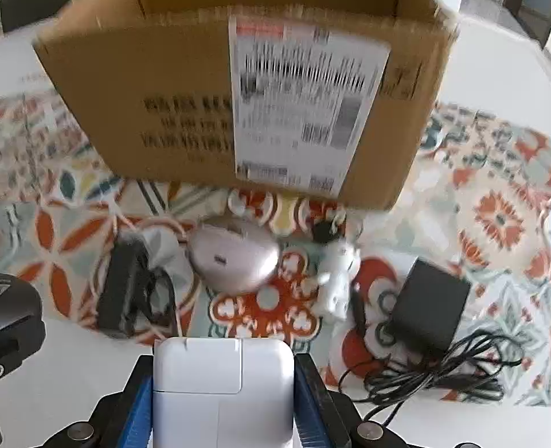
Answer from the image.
From the viewpoint of this photo, point (x=152, y=127) is 0.222 metres away.
From the viewpoint of this photo, point (x=186, y=4) is 0.270 metres away.
From the viewpoint of this photo, point (x=151, y=257) is 0.250 metres away.
From the viewpoint of this photo, point (x=190, y=386) is 0.093 metres away.
From the viewpoint of this photo, point (x=249, y=130) is 0.212 metres away.
From the viewpoint of this photo, point (x=133, y=239) is 0.228 metres away.
The distance between the lens and point (x=111, y=433) is 0.063 metres.
The direct distance between point (x=186, y=4) and point (x=152, y=127) works out to 0.144 metres.
